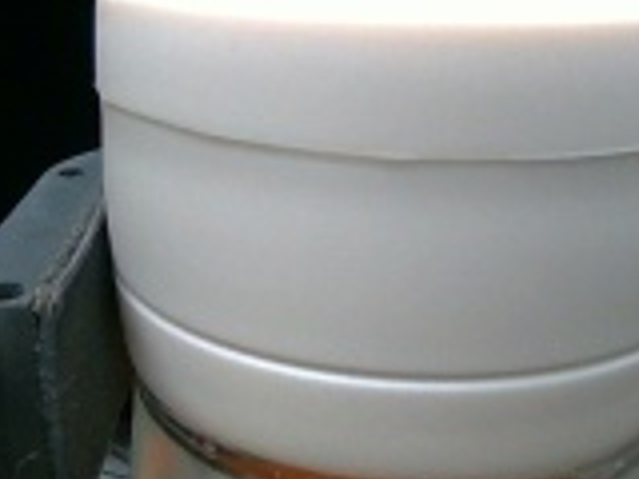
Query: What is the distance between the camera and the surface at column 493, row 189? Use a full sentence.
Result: From where the picture was taken, the surface at column 493, row 189 is about 6.2 cm away.
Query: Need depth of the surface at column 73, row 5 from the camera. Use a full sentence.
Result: Looking through the camera, the surface at column 73, row 5 is about 118.4 cm away.
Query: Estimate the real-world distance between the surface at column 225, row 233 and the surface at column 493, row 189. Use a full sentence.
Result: The surface at column 493, row 189 lies at a distance from the surface at column 225, row 233 of about 2.1 cm.
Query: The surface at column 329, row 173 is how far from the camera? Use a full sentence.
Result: The photo places the surface at column 329, row 173 at a depth of 6.2 cm.
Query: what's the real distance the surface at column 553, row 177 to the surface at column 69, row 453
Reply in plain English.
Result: Straight-line distance, the surface at column 553, row 177 to the surface at column 69, row 453: 4.7 cm.
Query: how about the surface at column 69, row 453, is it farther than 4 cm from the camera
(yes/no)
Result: Yes.
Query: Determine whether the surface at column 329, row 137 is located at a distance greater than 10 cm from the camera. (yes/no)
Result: No.
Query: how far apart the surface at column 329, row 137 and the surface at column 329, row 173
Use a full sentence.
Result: The estimated distance from the surface at column 329, row 173 to the surface at column 329, row 137 is 0.3 cm.
